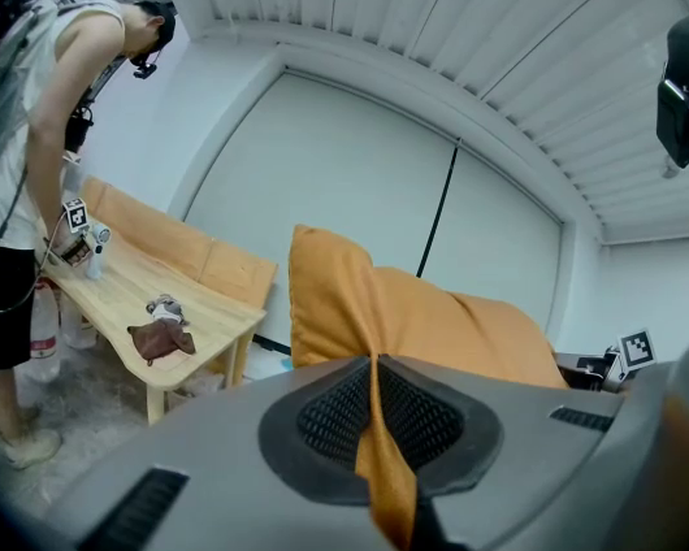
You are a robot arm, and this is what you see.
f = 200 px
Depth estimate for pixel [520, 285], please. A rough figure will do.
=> 1.4 m
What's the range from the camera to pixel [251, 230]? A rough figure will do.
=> 1.3 m
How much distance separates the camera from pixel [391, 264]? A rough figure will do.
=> 1.3 m
